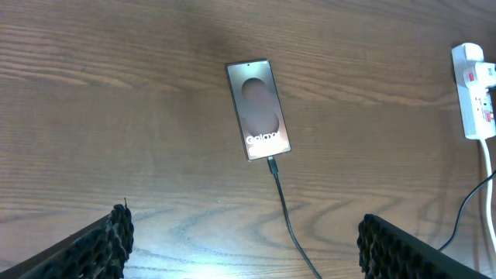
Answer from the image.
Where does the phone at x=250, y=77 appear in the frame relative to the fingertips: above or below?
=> above
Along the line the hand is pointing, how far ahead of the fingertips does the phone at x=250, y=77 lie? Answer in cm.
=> 35.5 cm
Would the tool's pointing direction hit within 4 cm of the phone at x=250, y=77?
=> yes
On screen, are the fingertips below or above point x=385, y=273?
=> above
